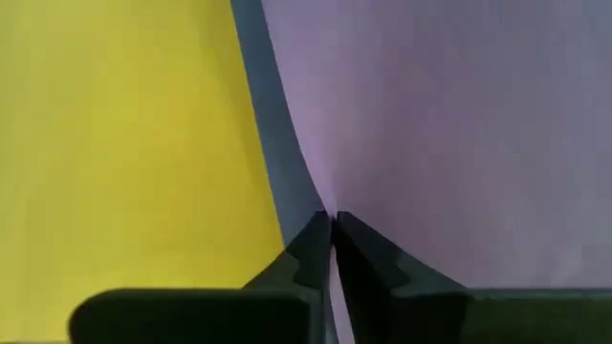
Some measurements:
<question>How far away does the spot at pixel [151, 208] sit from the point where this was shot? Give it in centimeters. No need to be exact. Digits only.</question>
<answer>14</answer>
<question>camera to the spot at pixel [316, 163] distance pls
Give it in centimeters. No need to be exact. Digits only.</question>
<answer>13</answer>
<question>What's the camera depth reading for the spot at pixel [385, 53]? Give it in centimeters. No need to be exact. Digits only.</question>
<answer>13</answer>
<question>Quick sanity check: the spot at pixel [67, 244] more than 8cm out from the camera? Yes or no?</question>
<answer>Yes</answer>
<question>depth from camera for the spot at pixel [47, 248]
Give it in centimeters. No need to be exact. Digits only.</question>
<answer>15</answer>
